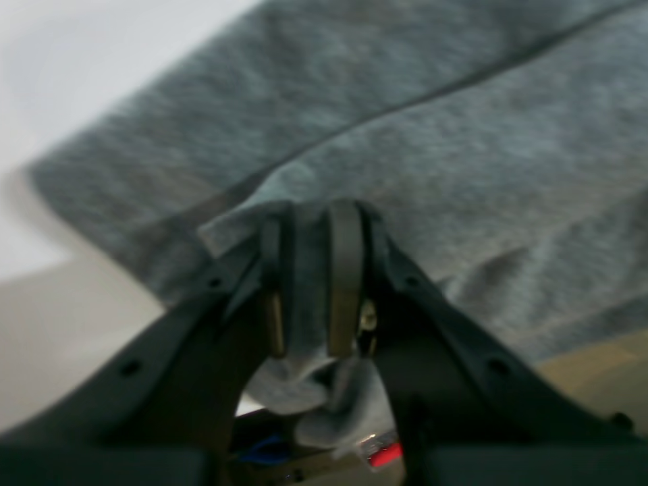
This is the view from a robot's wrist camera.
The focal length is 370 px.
depth diff pixel column 50, row 369 - pixel column 389, row 207: 21 mm.
pixel column 229, row 133 depth from viewpoint: 117 mm.
pixel column 148, row 339 z-depth: 69 mm.
